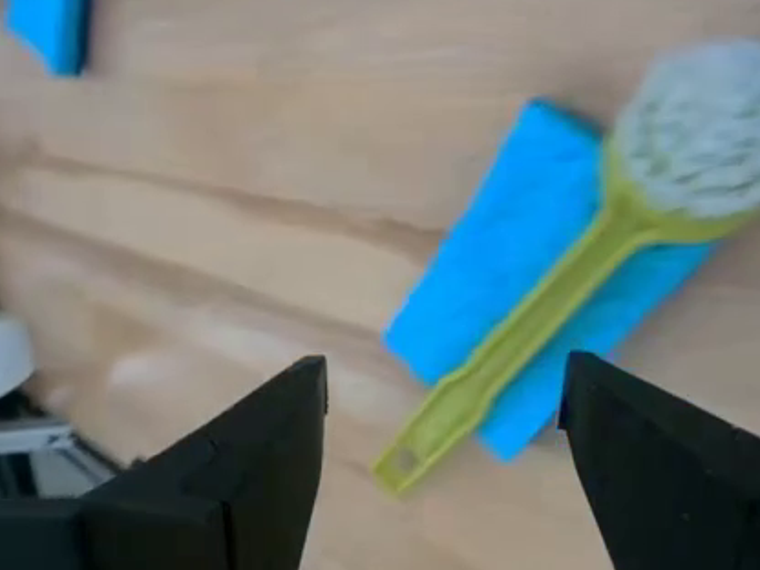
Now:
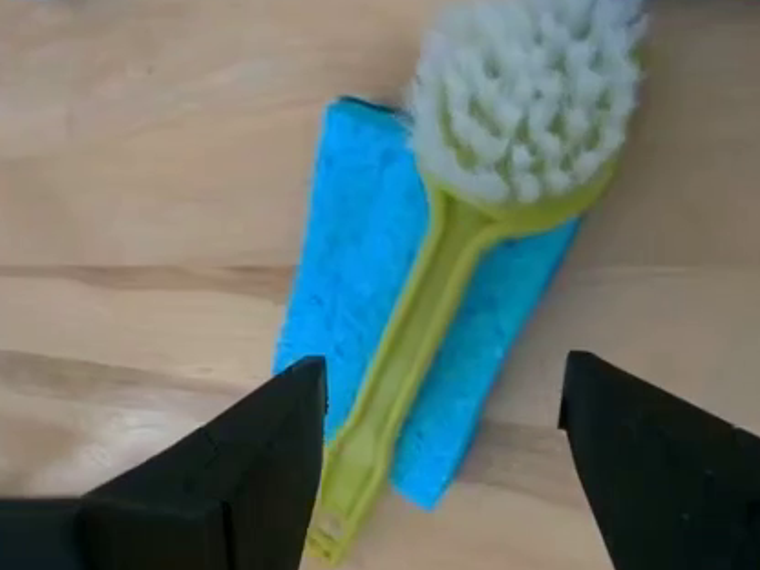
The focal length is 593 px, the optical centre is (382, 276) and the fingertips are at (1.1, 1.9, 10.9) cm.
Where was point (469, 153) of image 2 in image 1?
[655, 166]
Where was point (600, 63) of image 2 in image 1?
out of view
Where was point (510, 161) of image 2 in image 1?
[689, 180]
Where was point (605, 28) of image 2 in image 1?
out of view
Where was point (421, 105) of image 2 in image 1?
[625, 119]
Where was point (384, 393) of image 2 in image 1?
[504, 352]
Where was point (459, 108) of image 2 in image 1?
[662, 129]
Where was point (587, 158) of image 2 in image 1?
[753, 192]
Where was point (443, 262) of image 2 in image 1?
[599, 251]
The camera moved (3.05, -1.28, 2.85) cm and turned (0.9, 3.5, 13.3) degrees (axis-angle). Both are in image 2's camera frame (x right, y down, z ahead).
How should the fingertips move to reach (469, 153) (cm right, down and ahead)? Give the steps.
Same point in image 1: (655, 166)
Lens distortion: small
Corrected for the turn = (655, 166) rotated by (-0.9, -3.5, -13.3) degrees = (581, 124)
Disparity in x = 581 − 469 = 112 px
Pixels from centre = 581 − 382 = 199 px
Depth = (focal length × move right − pixels from centre × move ahead) / disparity = (593 × 3.05 − 199 × 2.85) / 112 = (1808.65 − 567.15) / 112 = 1241.5 / 112 = 11.1 cm
Right of the camera = (x − centre x) × depth / focal length = (469 − 382) × 11.1 / 593 = 1.6 cm
Down from the camera = (y − centre y) × depth / focal length = (153 − 276) × 11.1 / 593 = -2.3 cm
From the fingertips = (right, down, depth) − fingertips = (1.6, -2.3, 11.1) − (1.1, 1.9, 10.9) = (0.5, -4.2, 0.2) cm
Between the fingers? no
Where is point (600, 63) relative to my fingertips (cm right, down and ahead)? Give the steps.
Same point in image 1: out of view, so can't triangulate
Estimated depth ≈ 9.1 cm
Right of the camera = (x − centre x) × depth / focal length = (600 − 382) × 9.1 / 593 = 3.3 cm
Down from the camera = (y − centre y) × depth / focal length = (63 − 276) × 9.1 / 593 = -3.3 cm
From the fingertips = (right, down, depth) − fingertips = (3.3, -3.3, 9.1) − (1.1, 1.9, 10.9) = (2.2, -5.2, -1.8) cm
Between the fingers? no
